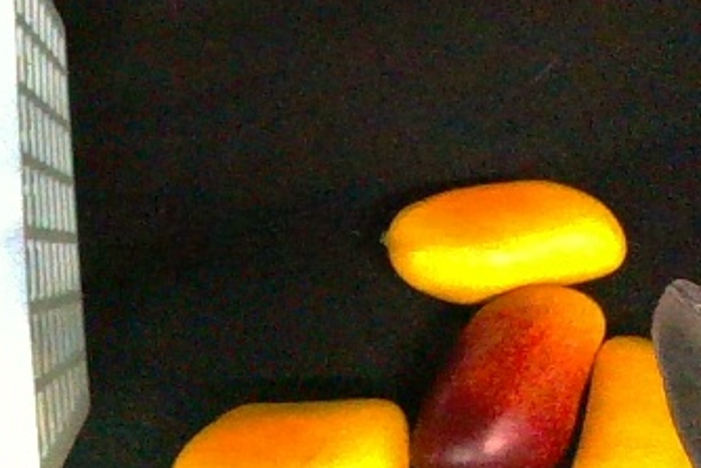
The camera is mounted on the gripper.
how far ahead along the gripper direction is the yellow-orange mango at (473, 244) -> about 10.3 in
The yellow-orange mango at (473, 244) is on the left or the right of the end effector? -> right
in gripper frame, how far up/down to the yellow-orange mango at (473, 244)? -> 7.8 in down
